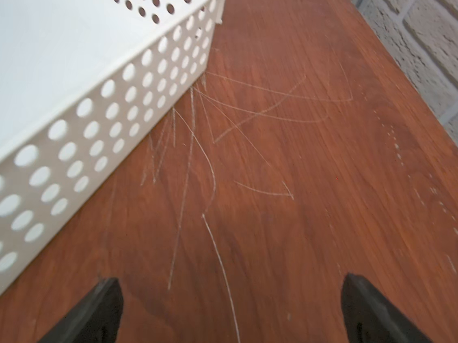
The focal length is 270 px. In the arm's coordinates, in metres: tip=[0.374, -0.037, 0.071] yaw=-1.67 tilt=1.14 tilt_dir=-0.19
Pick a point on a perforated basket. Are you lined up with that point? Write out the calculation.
Perforated basket: at (29, 52)
Spot straight below the gripper: (210, 319)
Gap right in the picture ≈ -0.155 m
Gap up in the picture ≈ 0.160 m
Picture right, in the arm's axes = (cos(yaw), sin(yaw)) = (cos(-1.67), sin(-1.67)) = (-0.099, -0.995)
Picture up, in the arm's axes = (-sin(yaw), cos(yaw)) = (0.995, -0.099)
Move = gap right * picture right + gap up * picture up = -0.155 * (-0.099, -0.995) + 0.160 * (0.995, -0.099) = (0.175, 0.138) m
Target = tip + move = (0.374, -0.037) + (0.175, 0.138) = (0.549, 0.101) m
Length of the move = sqrt(0.175^2 + 0.138^2) = 0.223 m
Lined up (within 0.02 m)? 0.223 >= 0.02, so no
